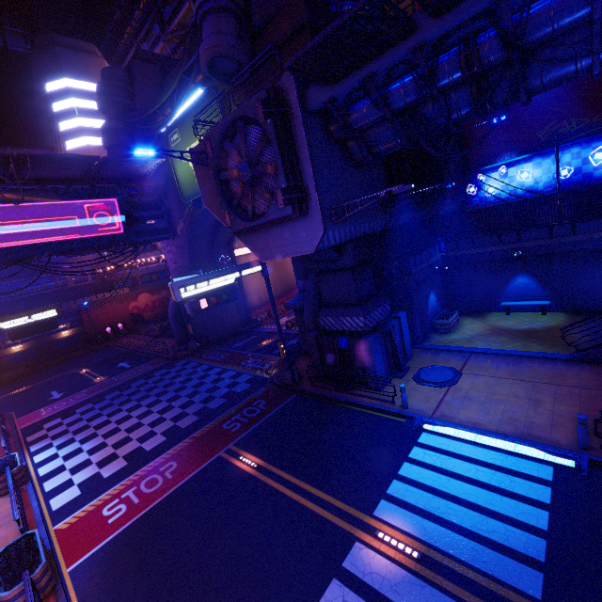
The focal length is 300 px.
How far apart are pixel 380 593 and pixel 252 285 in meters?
30.1

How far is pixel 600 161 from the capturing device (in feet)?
64.6

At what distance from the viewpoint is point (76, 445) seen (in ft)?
53.4

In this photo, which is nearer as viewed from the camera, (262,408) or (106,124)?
(262,408)

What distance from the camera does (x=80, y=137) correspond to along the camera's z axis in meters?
43.4

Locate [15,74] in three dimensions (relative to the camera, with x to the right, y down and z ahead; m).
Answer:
(-56.88, -45.07, 59.97)

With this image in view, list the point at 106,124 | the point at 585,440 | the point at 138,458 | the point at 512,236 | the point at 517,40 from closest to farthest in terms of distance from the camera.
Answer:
the point at 517,40 → the point at 585,440 → the point at 138,458 → the point at 512,236 → the point at 106,124

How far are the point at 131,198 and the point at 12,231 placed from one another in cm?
846

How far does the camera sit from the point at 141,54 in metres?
27.2

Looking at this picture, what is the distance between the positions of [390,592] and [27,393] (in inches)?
1344

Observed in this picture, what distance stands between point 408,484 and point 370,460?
1586mm

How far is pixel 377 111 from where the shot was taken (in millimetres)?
10266

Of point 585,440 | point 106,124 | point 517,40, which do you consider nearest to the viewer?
point 517,40

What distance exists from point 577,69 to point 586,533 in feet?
38.0

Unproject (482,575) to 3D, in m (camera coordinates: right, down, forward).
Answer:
(4.00, 6.06, 6.65)

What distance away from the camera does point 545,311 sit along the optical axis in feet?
60.1

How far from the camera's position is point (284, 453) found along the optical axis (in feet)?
39.1

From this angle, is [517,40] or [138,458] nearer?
[517,40]

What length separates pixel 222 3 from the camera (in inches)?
562

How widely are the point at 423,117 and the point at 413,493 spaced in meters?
12.1

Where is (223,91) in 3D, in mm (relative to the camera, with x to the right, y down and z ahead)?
(-3273, -8827, 12695)

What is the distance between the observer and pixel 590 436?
9281mm

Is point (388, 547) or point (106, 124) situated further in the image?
point (106, 124)
